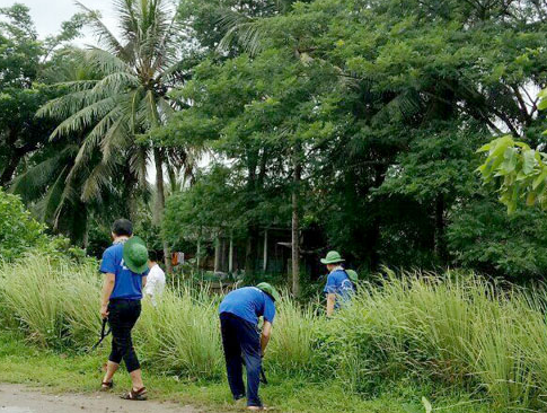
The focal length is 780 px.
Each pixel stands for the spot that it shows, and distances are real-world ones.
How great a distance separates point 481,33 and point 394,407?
1381cm

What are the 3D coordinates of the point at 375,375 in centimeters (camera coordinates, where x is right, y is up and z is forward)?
(108, -180, 840)

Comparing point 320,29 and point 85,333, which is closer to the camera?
point 85,333

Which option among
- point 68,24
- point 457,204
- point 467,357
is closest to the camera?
point 467,357

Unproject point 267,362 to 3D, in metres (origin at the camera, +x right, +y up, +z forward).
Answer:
(-0.07, -1.82, 9.14)

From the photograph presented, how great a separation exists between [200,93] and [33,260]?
37.4 ft

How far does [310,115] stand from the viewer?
20.7m

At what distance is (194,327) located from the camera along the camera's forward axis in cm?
927

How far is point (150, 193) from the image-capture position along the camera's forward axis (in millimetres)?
37154

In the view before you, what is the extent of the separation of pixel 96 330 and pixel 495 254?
426 inches

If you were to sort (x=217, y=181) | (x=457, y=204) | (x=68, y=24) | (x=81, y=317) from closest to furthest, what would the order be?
(x=81, y=317)
(x=457, y=204)
(x=217, y=181)
(x=68, y=24)

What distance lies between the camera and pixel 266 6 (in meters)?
28.3

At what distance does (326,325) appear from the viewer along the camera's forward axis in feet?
30.1

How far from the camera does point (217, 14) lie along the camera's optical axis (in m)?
28.0

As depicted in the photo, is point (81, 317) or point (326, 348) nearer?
point (326, 348)

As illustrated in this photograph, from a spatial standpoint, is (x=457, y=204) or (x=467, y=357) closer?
(x=467, y=357)

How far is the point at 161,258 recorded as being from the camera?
110 feet

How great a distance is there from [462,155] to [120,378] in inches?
500

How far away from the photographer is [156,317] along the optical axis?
969 cm

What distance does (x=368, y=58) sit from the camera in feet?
66.5

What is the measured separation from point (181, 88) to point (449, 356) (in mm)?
16774

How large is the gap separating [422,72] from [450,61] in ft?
3.41

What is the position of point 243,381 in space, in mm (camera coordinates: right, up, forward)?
(-326, -1874, 8358)
